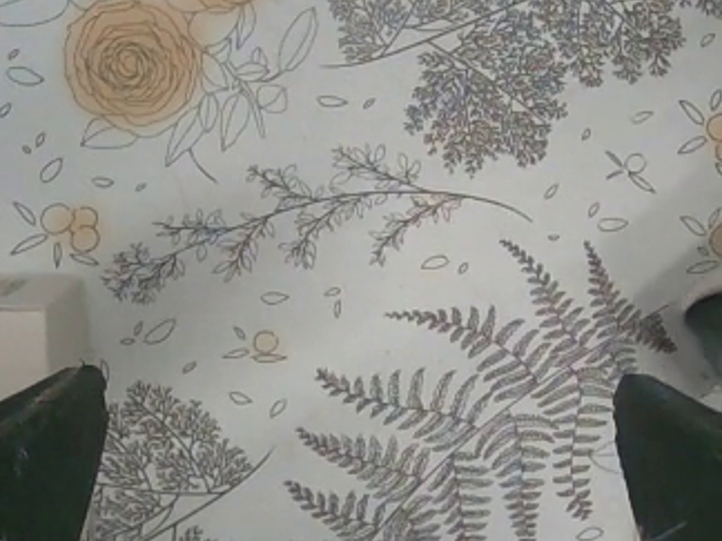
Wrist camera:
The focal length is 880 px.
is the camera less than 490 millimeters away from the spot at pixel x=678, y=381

yes

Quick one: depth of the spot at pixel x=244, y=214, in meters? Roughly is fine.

The depth is 0.27 meters.

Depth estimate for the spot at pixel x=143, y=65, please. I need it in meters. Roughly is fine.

It's roughly 0.26 meters from the lens.

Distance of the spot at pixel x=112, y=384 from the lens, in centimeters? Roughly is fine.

Roughly 27 centimeters.

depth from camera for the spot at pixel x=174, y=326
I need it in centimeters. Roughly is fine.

It's about 27 centimeters away.

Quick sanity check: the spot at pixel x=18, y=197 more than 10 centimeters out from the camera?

yes

